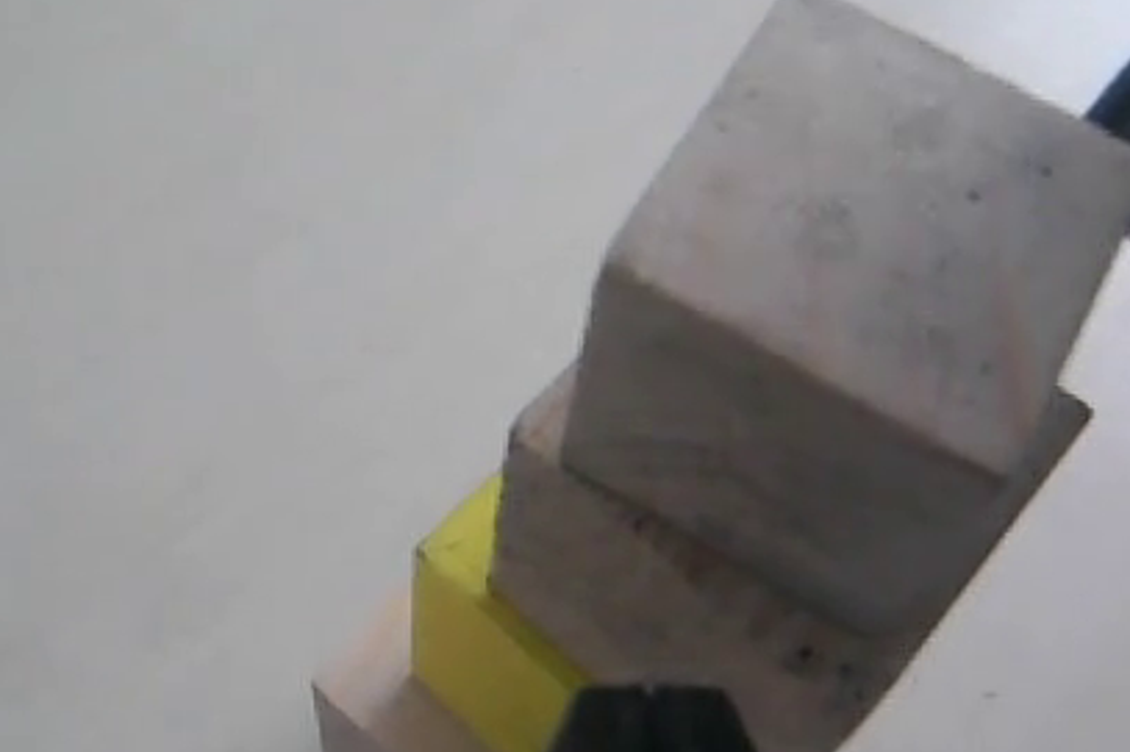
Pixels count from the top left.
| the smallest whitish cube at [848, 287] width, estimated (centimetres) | 3.8 |
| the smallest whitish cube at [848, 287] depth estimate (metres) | 0.115 |
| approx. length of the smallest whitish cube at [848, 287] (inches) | 2.1 |
